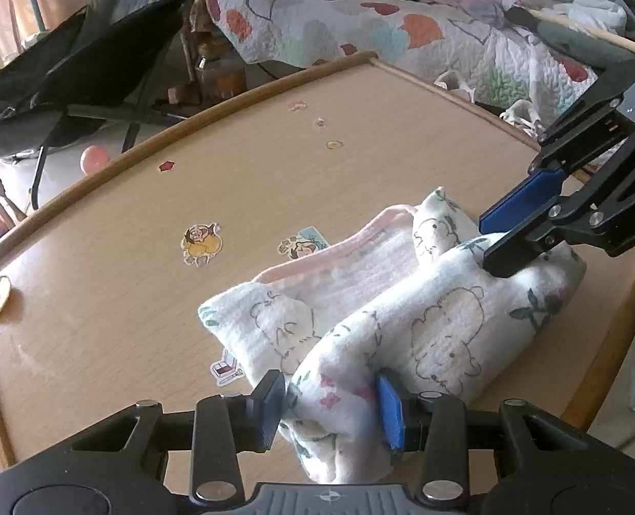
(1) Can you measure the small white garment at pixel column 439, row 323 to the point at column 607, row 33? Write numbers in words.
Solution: ninety-four centimetres
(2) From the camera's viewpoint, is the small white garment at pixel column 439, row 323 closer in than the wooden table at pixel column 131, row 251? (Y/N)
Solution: Y
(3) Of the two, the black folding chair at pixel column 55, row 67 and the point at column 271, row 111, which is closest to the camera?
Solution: the point at column 271, row 111
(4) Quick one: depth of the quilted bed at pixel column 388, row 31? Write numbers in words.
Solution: seventy-five centimetres
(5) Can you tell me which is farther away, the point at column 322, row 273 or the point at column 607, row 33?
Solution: the point at column 607, row 33
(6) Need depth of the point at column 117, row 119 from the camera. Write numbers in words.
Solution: sixty-six centimetres
